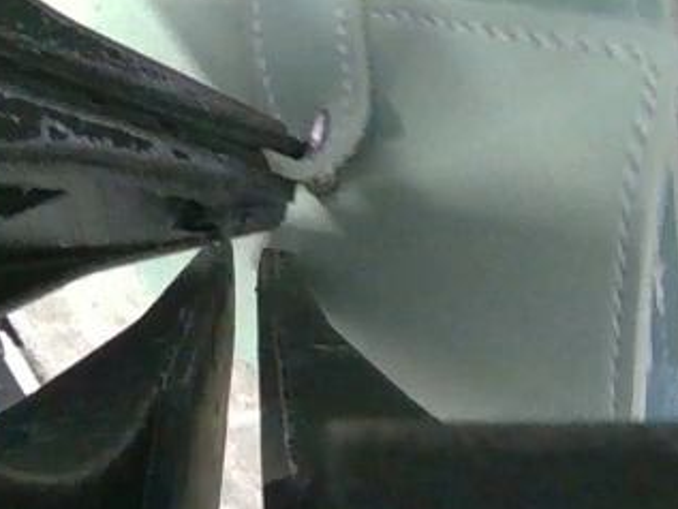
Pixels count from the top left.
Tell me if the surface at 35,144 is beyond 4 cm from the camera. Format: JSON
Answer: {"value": true}
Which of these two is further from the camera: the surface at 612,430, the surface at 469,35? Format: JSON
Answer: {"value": "surface at 469,35"}
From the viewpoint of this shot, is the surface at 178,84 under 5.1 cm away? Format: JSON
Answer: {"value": false}
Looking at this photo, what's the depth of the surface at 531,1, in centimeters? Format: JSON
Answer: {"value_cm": 12.4}
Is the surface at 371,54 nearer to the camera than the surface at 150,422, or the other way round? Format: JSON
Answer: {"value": "surface at 150,422"}
